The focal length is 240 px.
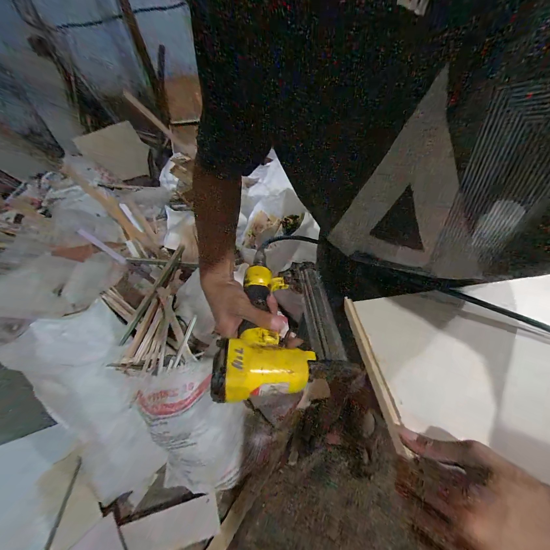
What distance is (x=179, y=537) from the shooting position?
2.610ft

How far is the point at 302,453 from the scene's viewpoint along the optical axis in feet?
3.114

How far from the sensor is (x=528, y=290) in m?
0.447

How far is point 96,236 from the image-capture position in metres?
1.038

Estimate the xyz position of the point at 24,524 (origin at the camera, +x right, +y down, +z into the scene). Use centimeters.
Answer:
(-120.4, 120.0, 115.6)

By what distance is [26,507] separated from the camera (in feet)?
3.811

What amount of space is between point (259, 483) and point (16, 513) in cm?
123.4

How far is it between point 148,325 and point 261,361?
654 mm

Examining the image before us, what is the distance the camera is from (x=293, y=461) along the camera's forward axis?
0.934 metres

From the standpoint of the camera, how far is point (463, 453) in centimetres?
21.2

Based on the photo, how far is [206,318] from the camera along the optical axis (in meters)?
0.822

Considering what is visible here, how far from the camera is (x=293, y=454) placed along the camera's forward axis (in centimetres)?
94.7

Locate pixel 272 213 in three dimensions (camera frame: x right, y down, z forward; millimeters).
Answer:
(-12, -270, 1064)

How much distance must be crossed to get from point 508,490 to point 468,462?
2.9 cm

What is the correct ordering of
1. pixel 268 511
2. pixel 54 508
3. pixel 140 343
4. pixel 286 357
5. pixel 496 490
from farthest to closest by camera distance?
pixel 54 508 > pixel 268 511 > pixel 140 343 > pixel 286 357 > pixel 496 490

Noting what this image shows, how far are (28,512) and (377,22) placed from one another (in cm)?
214.1

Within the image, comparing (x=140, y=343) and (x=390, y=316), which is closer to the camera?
(x=390, y=316)

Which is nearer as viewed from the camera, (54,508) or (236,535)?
(236,535)

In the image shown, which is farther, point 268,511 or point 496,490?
point 268,511

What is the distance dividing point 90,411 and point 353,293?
101.6 centimetres

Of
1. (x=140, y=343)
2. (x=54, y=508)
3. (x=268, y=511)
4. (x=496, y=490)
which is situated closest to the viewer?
(x=496, y=490)

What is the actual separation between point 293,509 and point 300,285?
0.918 metres

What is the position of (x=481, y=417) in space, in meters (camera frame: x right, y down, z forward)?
(0.220, 0.152, 0.257)
